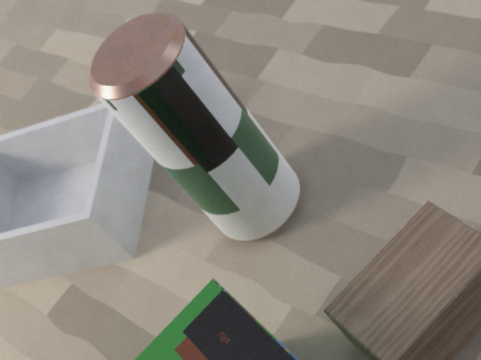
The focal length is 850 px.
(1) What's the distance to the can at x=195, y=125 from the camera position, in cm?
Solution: 40.2
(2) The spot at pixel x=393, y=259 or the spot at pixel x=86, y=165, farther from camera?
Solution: spot at pixel x=86, y=165
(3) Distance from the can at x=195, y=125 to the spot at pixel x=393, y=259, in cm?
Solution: 11.1
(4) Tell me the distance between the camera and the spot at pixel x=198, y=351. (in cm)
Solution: 36.1
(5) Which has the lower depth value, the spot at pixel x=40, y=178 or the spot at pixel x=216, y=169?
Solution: spot at pixel x=216, y=169
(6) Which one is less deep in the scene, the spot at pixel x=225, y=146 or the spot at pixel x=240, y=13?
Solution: spot at pixel x=225, y=146
